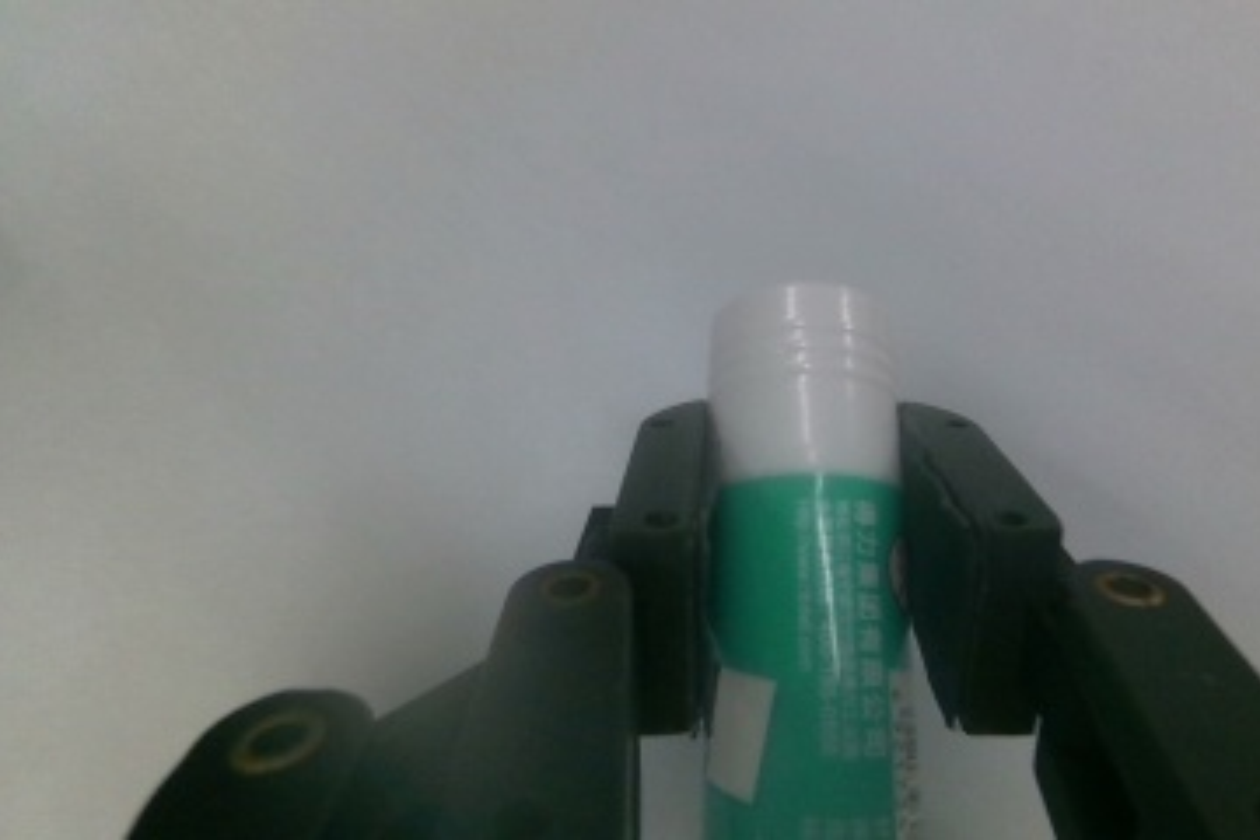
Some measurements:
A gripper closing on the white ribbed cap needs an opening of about 0.023 m.
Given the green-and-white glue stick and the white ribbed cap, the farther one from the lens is the white ribbed cap.
